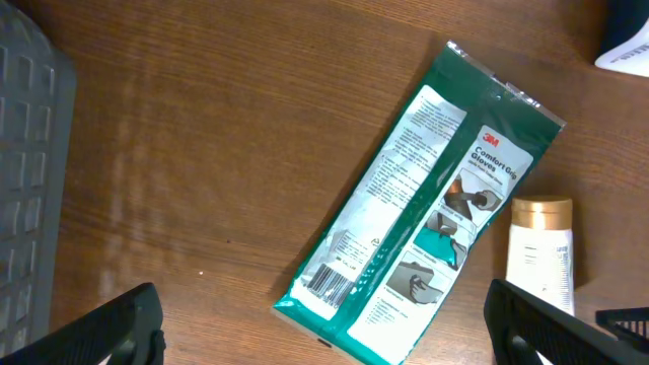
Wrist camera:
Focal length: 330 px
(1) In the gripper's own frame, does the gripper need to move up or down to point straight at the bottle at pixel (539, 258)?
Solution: down
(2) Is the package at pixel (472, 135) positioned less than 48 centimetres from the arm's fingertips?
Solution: yes
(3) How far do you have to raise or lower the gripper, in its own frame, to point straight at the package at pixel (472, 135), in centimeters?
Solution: 3 centimetres down
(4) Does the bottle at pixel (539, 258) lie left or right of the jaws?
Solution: right
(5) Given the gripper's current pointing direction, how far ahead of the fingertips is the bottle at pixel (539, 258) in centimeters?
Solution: 18 centimetres
